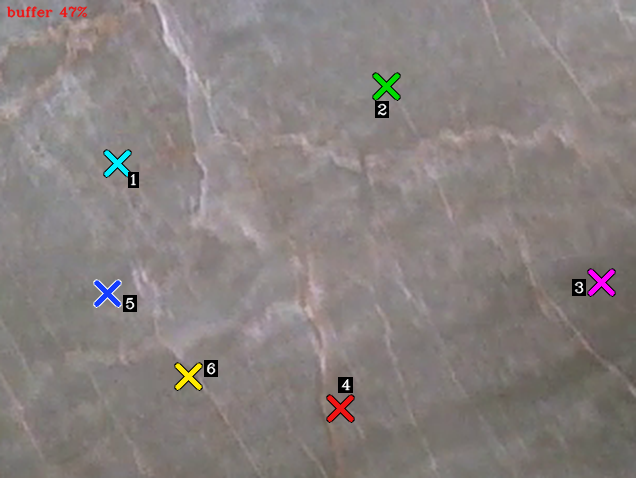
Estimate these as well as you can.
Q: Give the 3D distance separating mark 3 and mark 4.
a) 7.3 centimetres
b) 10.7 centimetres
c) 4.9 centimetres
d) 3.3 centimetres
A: c)
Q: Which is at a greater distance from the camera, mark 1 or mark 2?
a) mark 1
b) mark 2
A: a)
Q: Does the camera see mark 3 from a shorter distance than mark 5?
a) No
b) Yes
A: b)
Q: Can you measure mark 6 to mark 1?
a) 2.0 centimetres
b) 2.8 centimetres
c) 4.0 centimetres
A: c)
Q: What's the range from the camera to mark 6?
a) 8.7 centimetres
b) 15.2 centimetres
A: b)
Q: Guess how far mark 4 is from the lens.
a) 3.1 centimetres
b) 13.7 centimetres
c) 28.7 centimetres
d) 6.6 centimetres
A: b)
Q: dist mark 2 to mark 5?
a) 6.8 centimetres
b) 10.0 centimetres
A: a)
